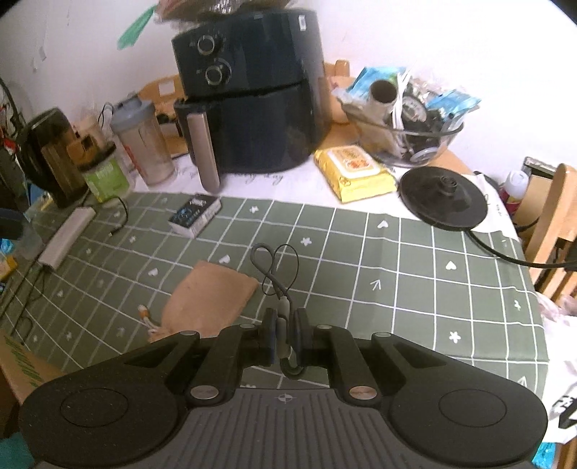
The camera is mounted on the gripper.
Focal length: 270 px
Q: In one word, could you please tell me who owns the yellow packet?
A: Unknown
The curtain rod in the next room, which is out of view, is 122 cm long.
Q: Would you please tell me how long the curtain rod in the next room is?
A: The curtain rod in the next room is 122 cm long.
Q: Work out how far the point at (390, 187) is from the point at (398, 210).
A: Around 3.7 centimeters, point to point.
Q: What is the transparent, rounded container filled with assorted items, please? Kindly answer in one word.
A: Bowl
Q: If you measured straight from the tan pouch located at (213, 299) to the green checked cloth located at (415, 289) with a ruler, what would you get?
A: Around 23.3 centimeters, point to point.
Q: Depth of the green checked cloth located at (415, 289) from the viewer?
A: Somewhere near 28.3 centimeters.
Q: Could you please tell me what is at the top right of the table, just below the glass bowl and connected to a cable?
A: A round black disc
